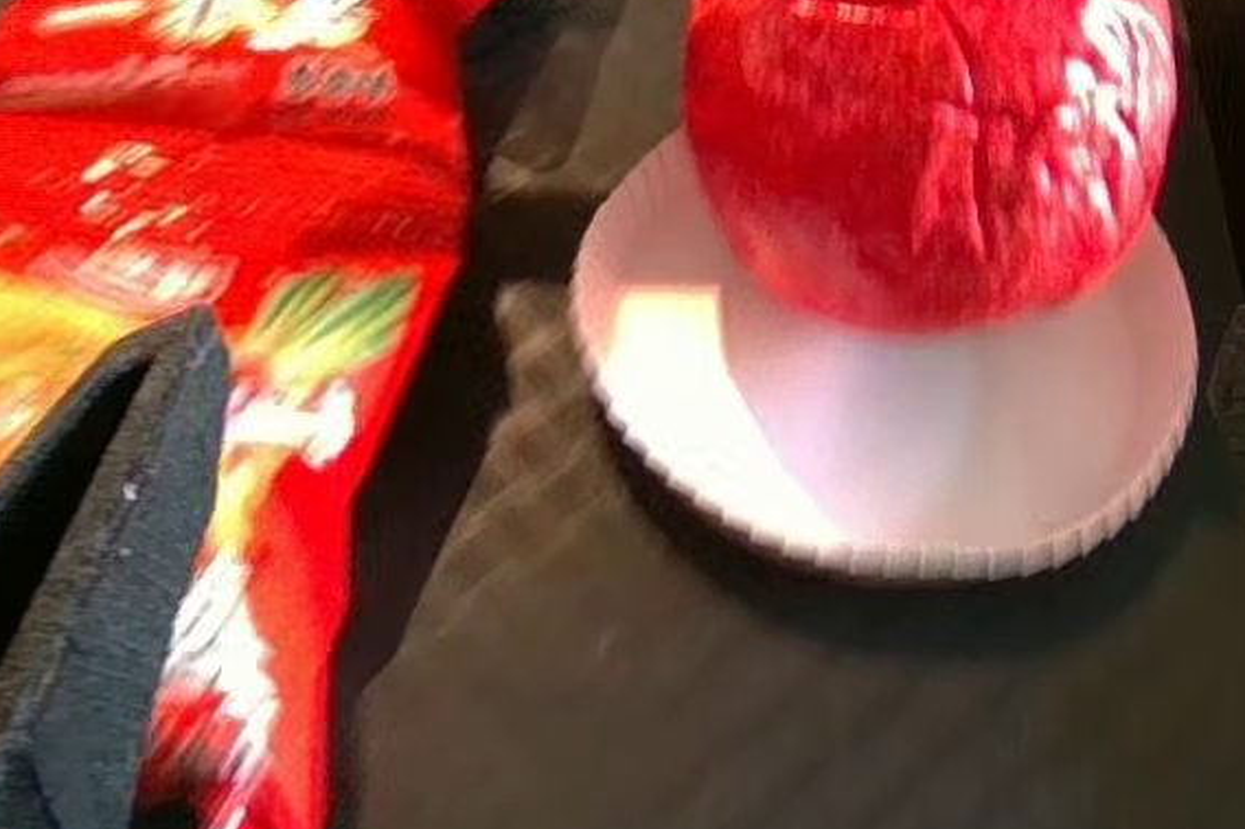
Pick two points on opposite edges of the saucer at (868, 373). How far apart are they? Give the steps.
Real size ~ 10.6 cm
Edge pixels: (568, 313), (1185, 437)
Apparent size = sqrt((1185 - 568)**2 + (437 - 313)**2) = 629 px
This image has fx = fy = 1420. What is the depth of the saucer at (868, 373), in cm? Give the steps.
Depth = focal length * real size / apparent size = 1420 * 10.6 / 629 = 23.9 cm
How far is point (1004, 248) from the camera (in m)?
0.204
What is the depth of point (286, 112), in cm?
23.9
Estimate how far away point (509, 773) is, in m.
0.219
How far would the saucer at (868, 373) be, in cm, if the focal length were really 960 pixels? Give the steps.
Depth = focal length * real size / apparent size = 960 * 10.6 / 629 = 16.2 cm
